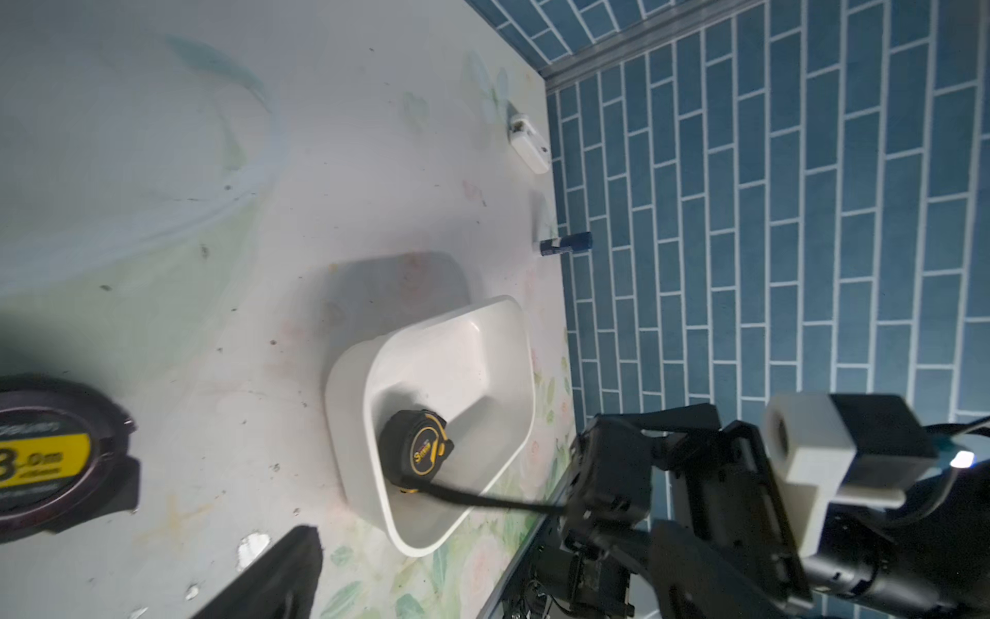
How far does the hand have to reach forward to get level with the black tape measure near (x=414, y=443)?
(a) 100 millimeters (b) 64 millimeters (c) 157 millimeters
(c) 157 millimeters

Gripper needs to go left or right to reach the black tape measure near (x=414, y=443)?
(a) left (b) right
(a) left

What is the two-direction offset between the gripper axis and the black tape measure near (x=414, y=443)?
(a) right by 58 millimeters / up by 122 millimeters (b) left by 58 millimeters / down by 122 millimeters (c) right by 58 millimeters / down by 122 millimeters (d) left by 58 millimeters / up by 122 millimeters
(b) left by 58 millimeters / down by 122 millimeters

